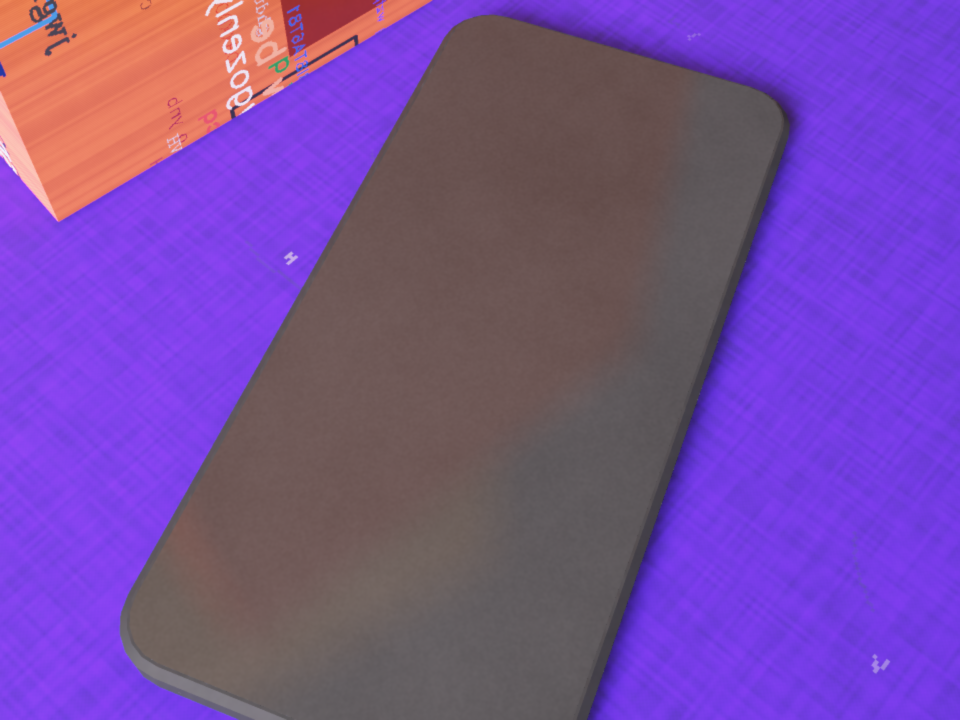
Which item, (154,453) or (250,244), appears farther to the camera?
(250,244)

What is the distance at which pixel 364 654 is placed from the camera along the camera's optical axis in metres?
0.197

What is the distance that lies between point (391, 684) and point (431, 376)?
0.183 feet

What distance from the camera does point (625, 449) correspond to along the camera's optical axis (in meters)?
0.217

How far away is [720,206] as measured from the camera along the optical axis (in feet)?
0.803

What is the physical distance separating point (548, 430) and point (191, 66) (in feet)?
0.334

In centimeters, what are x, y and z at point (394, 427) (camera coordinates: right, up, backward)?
(-1.5, -1.2, -21.8)

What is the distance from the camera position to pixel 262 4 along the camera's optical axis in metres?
0.248

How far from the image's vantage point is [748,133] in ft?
0.835

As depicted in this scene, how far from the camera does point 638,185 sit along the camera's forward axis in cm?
24.7

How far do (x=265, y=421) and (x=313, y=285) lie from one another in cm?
3.0

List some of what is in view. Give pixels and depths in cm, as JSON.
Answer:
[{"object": "phone", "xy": [469, 397], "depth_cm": 22.2}]

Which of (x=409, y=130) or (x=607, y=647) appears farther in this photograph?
(x=409, y=130)

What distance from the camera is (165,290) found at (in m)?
0.243

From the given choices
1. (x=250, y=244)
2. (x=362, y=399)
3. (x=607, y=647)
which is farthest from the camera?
(x=250, y=244)

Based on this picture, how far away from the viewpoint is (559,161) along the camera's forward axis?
250 millimetres

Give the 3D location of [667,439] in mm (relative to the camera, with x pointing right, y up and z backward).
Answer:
(33, -14, -218)

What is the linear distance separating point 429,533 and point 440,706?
0.095 feet
